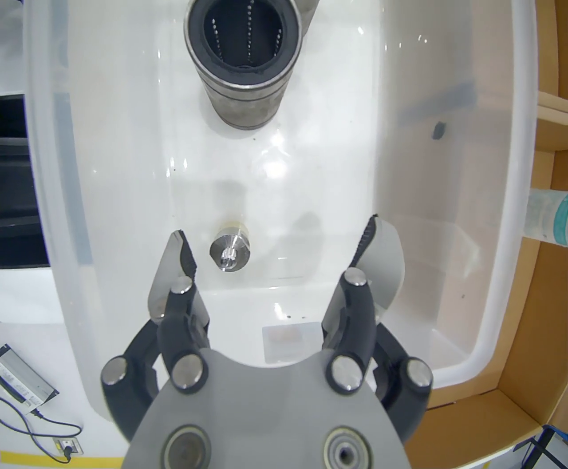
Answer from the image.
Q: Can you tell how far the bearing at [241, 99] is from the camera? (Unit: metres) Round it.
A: approximately 0.10 metres
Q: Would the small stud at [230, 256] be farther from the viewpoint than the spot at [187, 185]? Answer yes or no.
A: no
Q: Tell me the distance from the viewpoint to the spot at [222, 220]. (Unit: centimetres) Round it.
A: approximately 17 centimetres
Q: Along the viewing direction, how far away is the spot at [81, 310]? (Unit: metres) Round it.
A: approximately 0.08 metres
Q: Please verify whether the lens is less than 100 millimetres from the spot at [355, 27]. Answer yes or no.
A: no
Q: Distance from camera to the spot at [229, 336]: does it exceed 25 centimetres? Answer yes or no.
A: no
